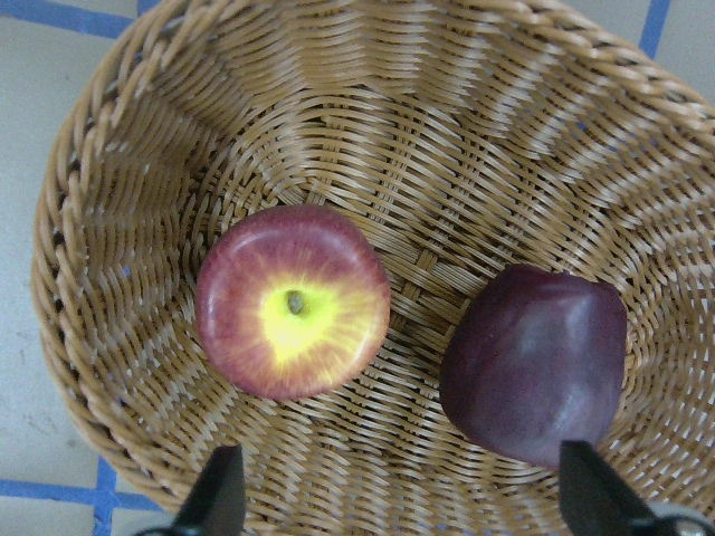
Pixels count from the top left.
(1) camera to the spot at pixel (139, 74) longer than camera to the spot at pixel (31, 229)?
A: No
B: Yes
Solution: A: No
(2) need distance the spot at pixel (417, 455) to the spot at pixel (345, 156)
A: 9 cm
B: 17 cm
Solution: B: 17 cm
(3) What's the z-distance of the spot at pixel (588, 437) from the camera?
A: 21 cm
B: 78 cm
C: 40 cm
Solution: A: 21 cm
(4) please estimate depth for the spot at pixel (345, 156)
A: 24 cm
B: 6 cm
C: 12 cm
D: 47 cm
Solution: A: 24 cm
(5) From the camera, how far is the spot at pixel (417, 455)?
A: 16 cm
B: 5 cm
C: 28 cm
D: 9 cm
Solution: C: 28 cm
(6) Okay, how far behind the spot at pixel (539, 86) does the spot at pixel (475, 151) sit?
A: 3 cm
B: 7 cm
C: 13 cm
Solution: A: 3 cm
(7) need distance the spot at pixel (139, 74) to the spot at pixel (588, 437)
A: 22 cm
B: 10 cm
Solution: A: 22 cm
